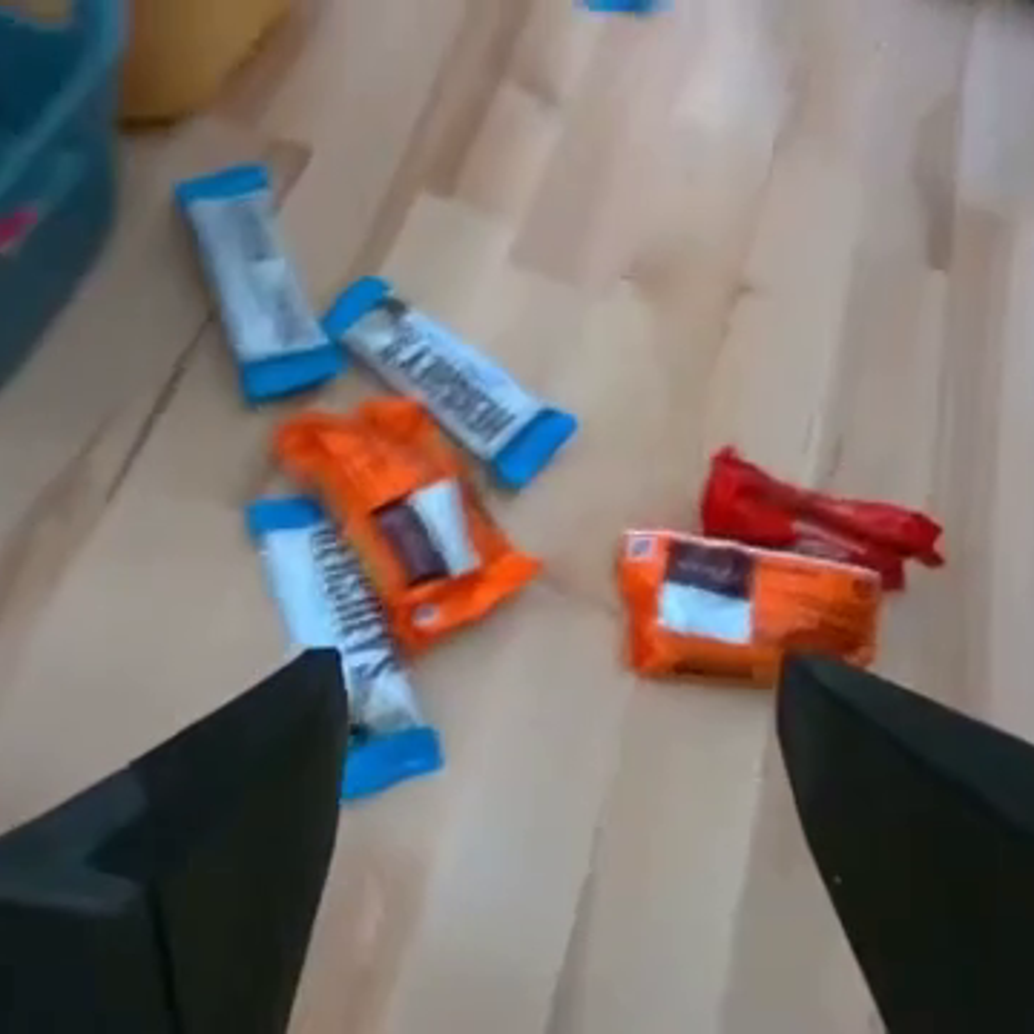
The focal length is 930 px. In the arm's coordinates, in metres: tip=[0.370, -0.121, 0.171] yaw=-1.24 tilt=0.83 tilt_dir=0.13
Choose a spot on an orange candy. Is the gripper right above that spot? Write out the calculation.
Orange candy: at (374, 460)
Going straight down, the gripper lands at: (387, 862)
Gap right in the image ≈ -0.011 m
Gap up in the image ≈ 0.119 m
Image right, in the arm's axes = (cos(yaw), sin(yaw)) = (cos(-1.24), sin(-1.24)) = (0.325, -0.946)
Image up, in the arm's axes = (-sin(yaw), cos(yaw)) = (0.946, 0.325)
Move = gap right * image right + gap up * image up = -0.011 * (0.325, -0.946) + 0.119 * (0.946, 0.325) = (0.109, 0.049) m
Target = tip + move = (0.370, -0.121) + (0.109, 0.049) = (0.479, -0.072) m
Distance to move = sqrt(0.109^2 + 0.049^2) = 0.120 m
Lined up (within 0.02 m)? 0.120 >= 0.02, so no
